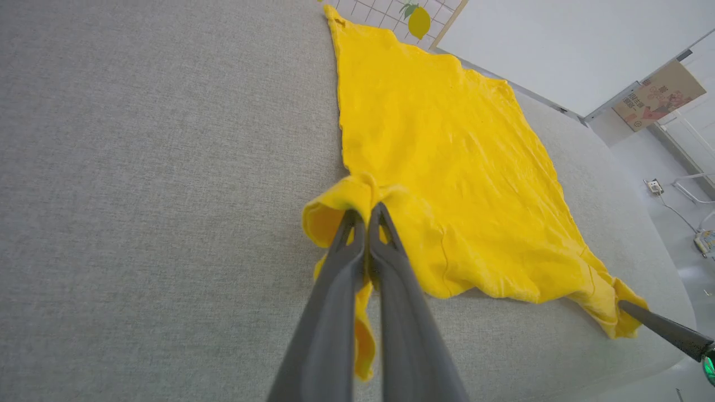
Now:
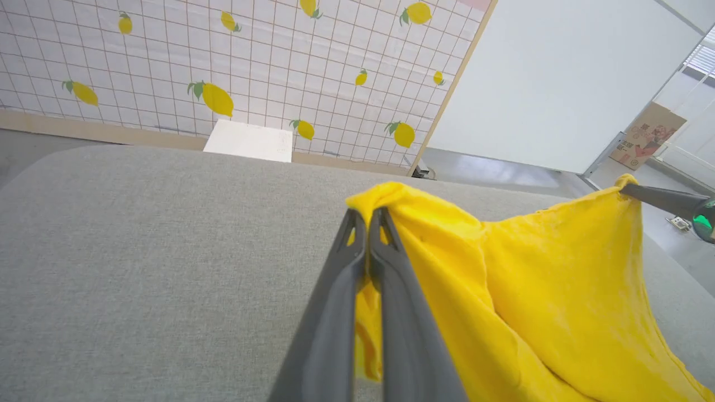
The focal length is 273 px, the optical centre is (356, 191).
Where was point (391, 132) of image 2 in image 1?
[406, 15]
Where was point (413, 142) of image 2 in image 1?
[426, 33]
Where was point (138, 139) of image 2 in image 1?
out of view
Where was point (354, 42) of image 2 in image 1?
out of view
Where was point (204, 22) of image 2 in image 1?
out of view
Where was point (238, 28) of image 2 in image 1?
out of view
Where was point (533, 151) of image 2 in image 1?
[545, 80]
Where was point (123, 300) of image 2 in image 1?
[133, 40]
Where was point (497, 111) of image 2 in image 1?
[522, 24]
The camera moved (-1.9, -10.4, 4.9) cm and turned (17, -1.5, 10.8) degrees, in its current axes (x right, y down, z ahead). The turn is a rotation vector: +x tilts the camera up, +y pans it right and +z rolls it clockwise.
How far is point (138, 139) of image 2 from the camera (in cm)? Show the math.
In image 1: out of view, so can't triangulate
Estimated depth ≈ 80.0 cm
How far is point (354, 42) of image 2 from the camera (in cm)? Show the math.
In image 1: out of view, so can't triangulate
Estimated depth ≈ 72.1 cm
